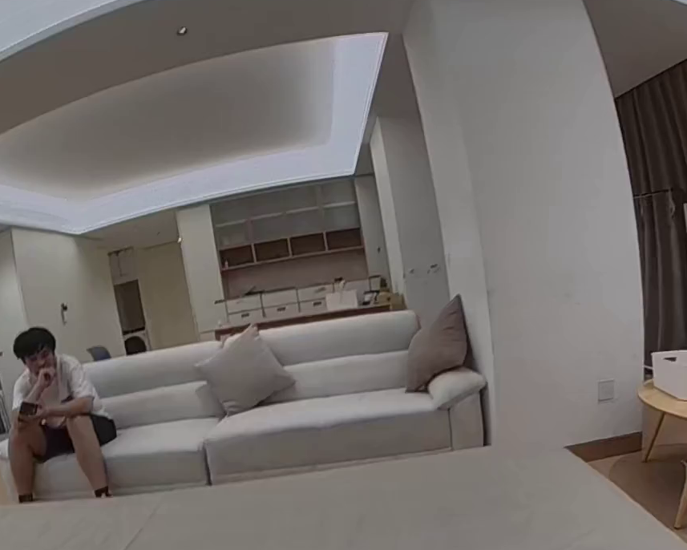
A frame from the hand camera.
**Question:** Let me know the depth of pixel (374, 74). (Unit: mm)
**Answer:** Looks like 3136 mm.

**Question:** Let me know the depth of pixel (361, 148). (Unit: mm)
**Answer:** Looks like 5056 mm.

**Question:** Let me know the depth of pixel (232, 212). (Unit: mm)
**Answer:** Looks like 5963 mm.

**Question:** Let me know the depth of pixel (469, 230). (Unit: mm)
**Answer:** Looks like 1999 mm.

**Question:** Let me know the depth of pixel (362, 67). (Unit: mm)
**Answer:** Looks like 3232 mm.

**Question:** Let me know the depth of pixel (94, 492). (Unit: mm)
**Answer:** Looks like 1907 mm.

